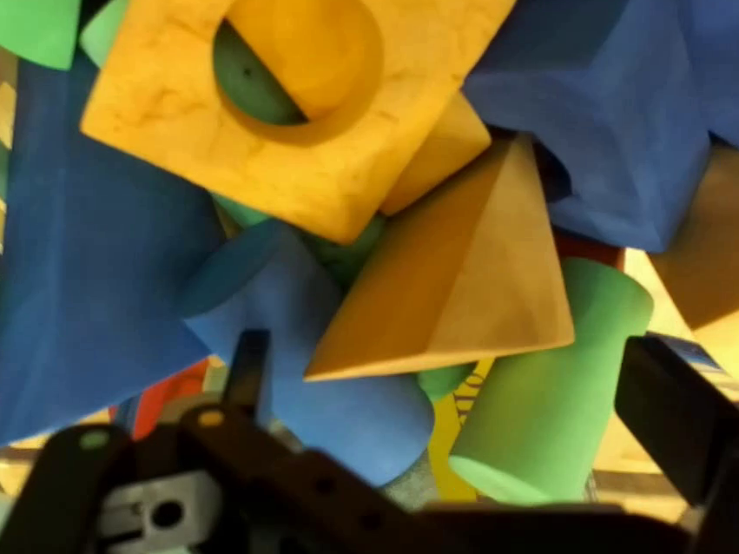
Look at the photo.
the green cylinder at <548, 399> observed depth: 0.186 m
lens-to-orange wedge at <468, 277> distance: 0.152 m
lens-to-spot at <8, 133> distance: 0.187 m
the spot at <732, 151> vs the spot at <655, 442> nearer camera: the spot at <655, 442>
